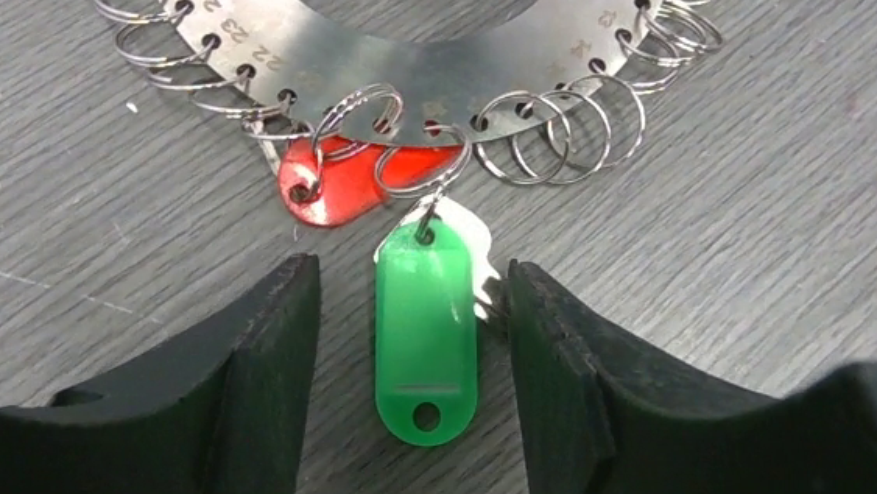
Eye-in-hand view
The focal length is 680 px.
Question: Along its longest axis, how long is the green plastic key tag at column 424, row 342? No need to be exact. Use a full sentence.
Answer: Physically, the green plastic key tag at column 424, row 342 is about 47 millimetres in length.

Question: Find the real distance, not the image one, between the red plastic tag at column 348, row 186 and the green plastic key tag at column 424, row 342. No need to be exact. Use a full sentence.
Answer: The actual distance between the red plastic tag at column 348, row 186 and the green plastic key tag at column 424, row 342 is close to 39 millimetres.

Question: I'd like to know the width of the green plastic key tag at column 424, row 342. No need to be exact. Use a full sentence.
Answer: To grasp the green plastic key tag at column 424, row 342, the gripper must open about 22 millimetres.

